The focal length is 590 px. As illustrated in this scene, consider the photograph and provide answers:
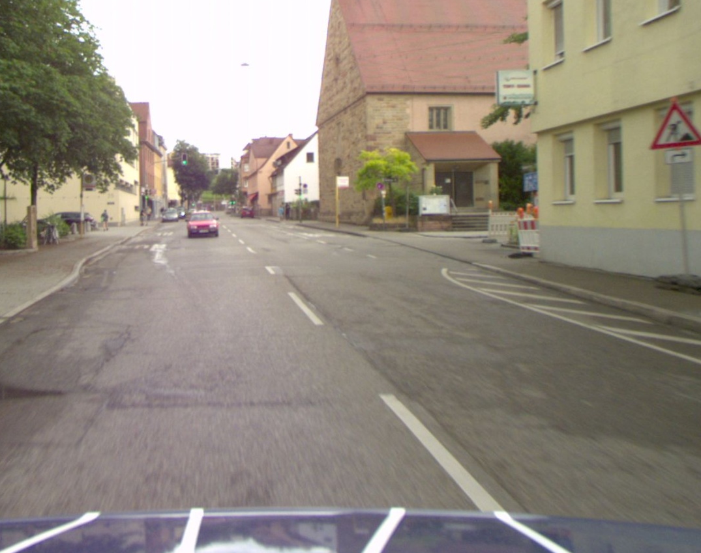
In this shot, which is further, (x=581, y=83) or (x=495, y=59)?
(x=495, y=59)

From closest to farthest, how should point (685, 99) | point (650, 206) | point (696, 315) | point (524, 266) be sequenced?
point (696, 315), point (685, 99), point (650, 206), point (524, 266)

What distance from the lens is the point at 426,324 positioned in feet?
29.3

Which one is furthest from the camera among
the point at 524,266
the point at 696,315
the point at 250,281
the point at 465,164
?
the point at 465,164

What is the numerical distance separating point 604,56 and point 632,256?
3841 millimetres

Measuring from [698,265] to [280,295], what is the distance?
6698 mm

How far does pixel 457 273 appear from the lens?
15.3 metres

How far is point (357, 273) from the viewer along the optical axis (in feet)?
48.8

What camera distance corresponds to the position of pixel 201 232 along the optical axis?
3088 centimetres

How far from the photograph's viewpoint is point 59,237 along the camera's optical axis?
81.7ft

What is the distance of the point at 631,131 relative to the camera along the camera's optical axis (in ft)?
40.4

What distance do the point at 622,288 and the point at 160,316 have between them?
8.15 metres

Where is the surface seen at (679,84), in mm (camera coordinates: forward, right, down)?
(10943, 5045, -3166)

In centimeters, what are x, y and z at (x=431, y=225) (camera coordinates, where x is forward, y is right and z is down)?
(3464, 393, -292)

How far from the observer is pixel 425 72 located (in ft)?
139

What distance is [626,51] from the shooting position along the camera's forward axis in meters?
12.0

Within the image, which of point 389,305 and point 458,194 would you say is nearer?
point 389,305

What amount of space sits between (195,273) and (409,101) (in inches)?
1181

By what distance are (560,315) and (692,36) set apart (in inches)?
191

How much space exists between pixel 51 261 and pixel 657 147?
1589cm

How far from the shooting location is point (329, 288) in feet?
41.4

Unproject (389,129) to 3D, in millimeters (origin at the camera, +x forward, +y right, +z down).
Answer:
(40949, 2209, -9891)

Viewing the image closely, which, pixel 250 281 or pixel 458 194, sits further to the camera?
pixel 458 194
